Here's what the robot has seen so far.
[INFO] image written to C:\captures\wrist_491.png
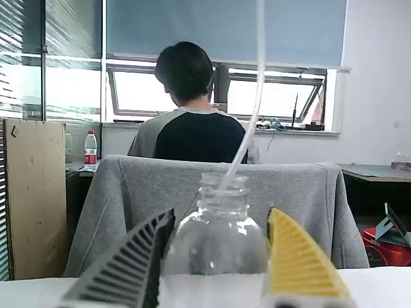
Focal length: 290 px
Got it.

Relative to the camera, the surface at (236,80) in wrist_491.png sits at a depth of 2.26 m.
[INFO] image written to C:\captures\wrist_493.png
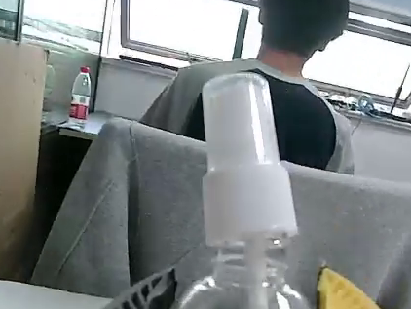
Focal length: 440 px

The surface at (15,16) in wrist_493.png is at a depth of 1.12 m.
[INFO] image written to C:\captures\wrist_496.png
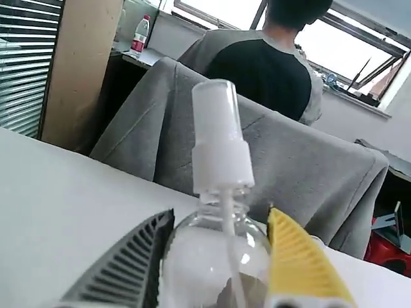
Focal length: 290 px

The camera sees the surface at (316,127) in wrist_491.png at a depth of 2.35 m.
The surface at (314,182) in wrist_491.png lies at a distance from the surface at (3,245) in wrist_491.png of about 0.82 m.
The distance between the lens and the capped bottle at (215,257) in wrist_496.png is 0.10 m.
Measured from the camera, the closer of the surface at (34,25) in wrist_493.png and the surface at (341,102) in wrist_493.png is the surface at (34,25) in wrist_493.png.
